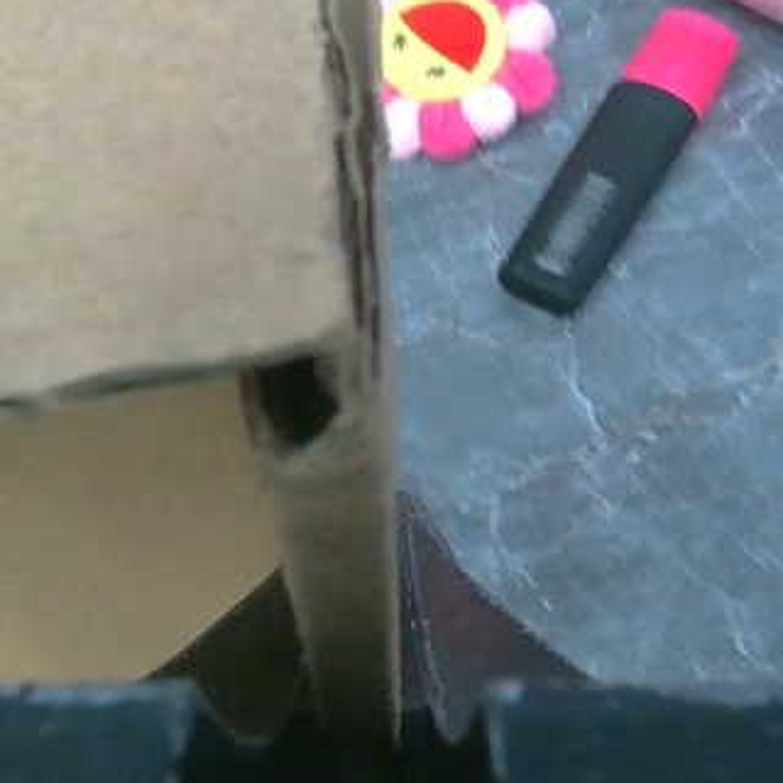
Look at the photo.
- grip width for the pink marker at (649, 113): 2.5 cm
